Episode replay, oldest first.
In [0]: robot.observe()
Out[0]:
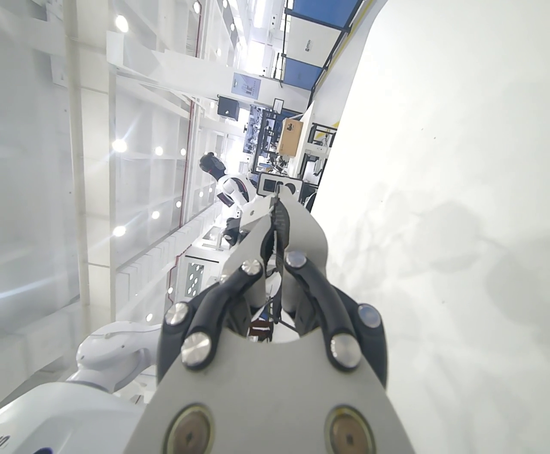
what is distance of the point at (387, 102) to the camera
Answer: 0.308 metres
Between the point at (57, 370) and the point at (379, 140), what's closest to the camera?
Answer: the point at (379, 140)
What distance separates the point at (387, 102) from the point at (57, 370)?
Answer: 5.577 metres
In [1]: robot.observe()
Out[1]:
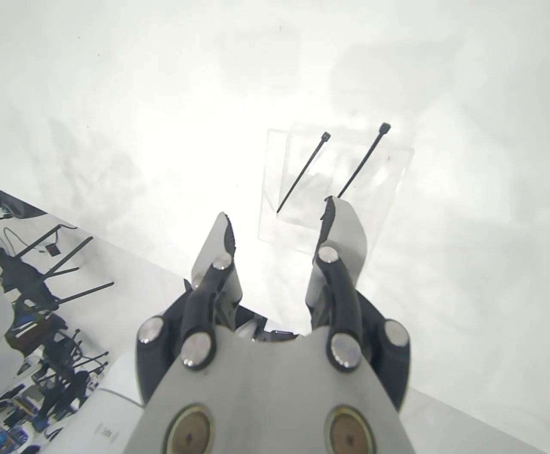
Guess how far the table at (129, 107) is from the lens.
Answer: 0.212 metres
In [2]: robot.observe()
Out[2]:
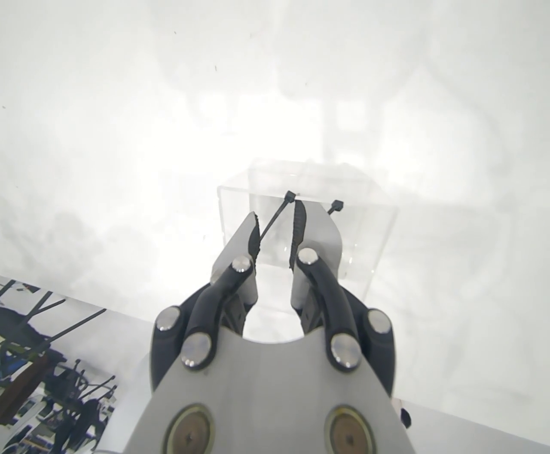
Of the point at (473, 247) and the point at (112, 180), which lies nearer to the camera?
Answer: the point at (473, 247)
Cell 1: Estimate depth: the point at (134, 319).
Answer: 2.279 metres
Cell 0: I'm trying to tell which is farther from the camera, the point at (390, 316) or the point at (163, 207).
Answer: the point at (163, 207)
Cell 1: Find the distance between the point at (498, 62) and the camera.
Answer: 0.113 metres
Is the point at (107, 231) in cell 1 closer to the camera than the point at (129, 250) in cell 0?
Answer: yes
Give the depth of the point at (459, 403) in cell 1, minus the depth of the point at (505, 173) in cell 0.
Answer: 0.089 metres
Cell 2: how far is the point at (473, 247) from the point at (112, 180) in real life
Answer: 0.287 metres
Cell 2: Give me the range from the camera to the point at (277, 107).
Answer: 0.115 metres
